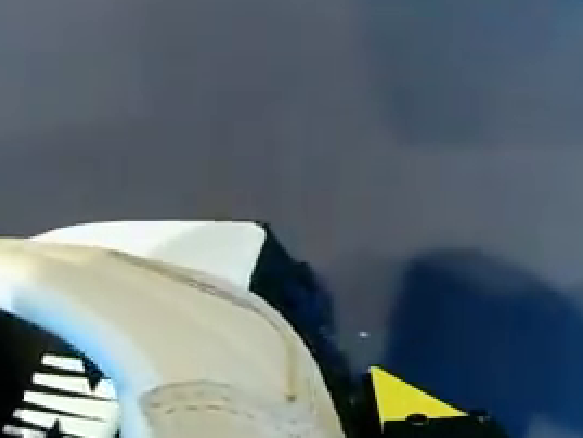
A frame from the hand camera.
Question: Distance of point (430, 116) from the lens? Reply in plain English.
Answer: Point (430, 116) has a depth from the camera of 25.3 centimetres.

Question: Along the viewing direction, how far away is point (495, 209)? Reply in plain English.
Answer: In camera coordinates, point (495, 209) has a depth of 24.8 centimetres.

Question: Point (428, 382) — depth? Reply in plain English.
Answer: Relative to the camera, point (428, 382) sits at a depth of 22.0 centimetres.

